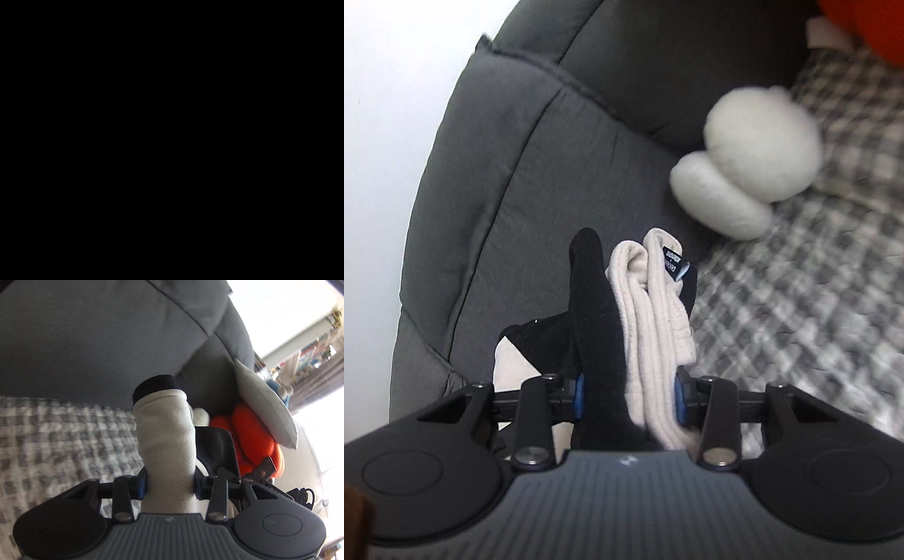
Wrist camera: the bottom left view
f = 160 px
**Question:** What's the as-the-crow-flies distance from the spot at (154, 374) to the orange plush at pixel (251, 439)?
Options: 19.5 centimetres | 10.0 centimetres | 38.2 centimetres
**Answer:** 38.2 centimetres

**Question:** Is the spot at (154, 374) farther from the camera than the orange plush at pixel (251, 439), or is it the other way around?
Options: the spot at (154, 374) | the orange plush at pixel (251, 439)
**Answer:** the orange plush at pixel (251, 439)

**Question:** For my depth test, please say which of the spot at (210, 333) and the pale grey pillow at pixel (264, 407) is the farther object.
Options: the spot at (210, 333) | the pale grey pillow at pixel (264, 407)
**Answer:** the pale grey pillow at pixel (264, 407)

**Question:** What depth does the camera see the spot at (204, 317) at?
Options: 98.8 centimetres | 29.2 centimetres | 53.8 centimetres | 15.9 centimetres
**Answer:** 29.2 centimetres

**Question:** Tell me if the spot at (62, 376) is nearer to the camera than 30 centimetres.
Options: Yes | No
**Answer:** Yes

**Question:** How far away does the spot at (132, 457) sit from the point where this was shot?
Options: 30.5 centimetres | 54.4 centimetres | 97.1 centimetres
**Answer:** 30.5 centimetres

